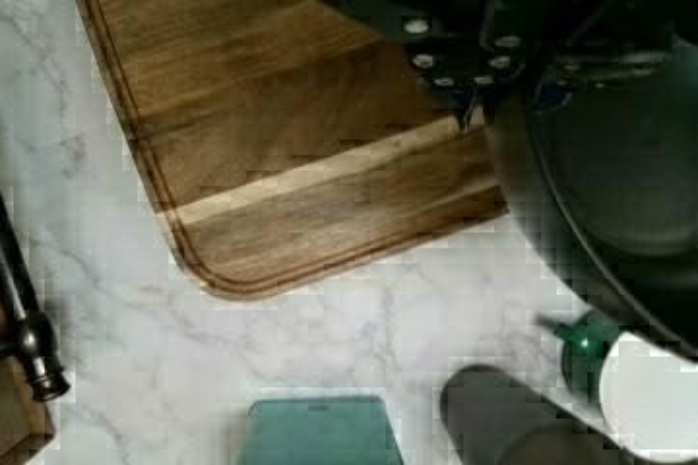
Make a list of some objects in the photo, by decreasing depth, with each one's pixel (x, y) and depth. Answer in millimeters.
1. wooden cutting board: [278, 146]; 462 mm
2. green container: [320, 431]; 428 mm

